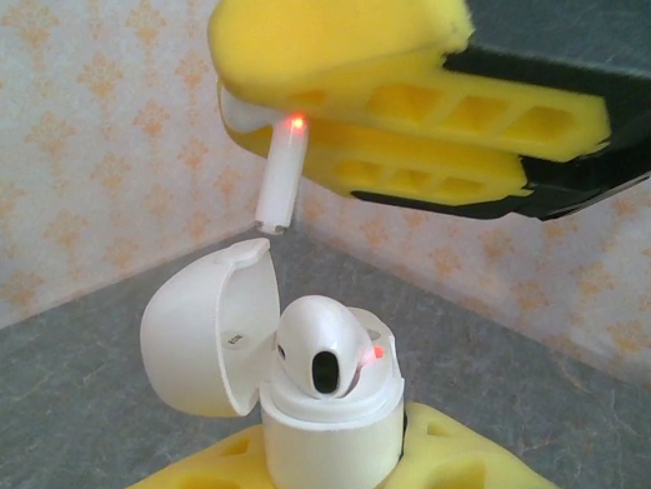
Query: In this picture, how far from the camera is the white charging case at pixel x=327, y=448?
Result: 0.061 m
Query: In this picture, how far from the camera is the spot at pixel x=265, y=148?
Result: 0.096 m
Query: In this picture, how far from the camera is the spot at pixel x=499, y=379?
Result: 0.618 m
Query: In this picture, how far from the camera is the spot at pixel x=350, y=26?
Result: 0.068 m
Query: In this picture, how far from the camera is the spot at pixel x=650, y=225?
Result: 0.620 m
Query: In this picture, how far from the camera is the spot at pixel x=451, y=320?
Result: 0.725 m
